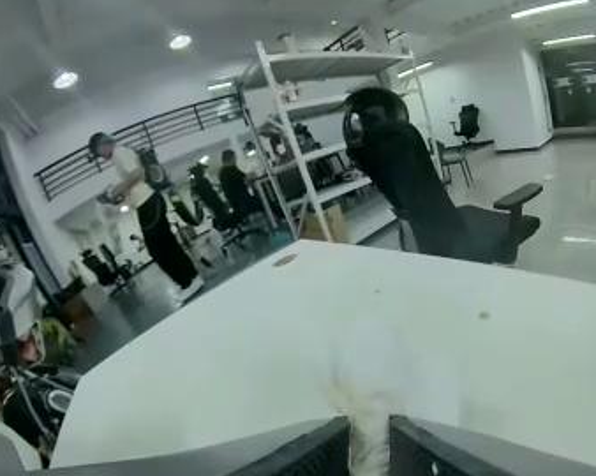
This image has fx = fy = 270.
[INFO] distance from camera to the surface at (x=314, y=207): 227 cm
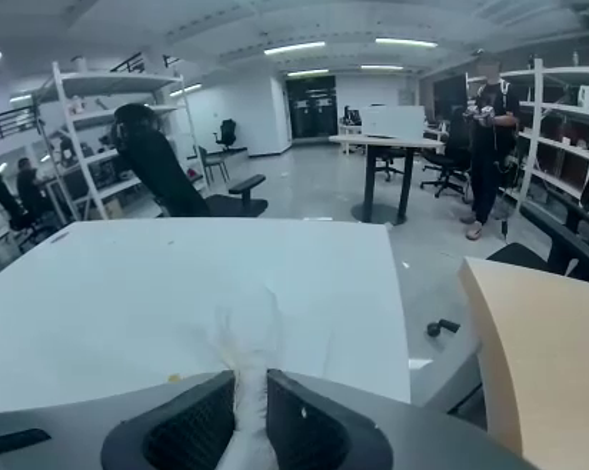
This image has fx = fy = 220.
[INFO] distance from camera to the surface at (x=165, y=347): 12 cm
